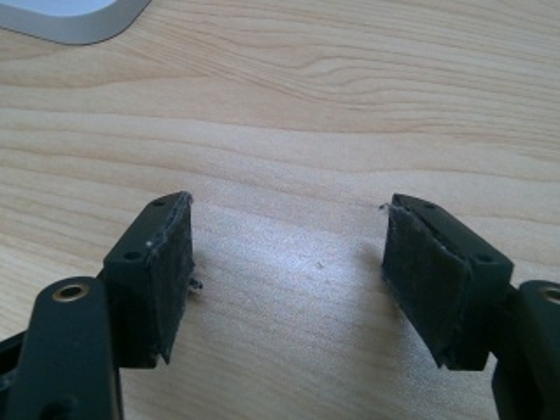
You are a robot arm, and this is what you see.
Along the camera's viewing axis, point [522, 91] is 15.2 centimeters out.
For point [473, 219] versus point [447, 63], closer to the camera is point [473, 219].
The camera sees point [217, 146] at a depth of 13.0 centimeters.
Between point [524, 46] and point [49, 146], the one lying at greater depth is point [524, 46].
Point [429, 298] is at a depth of 8.1 centimeters.
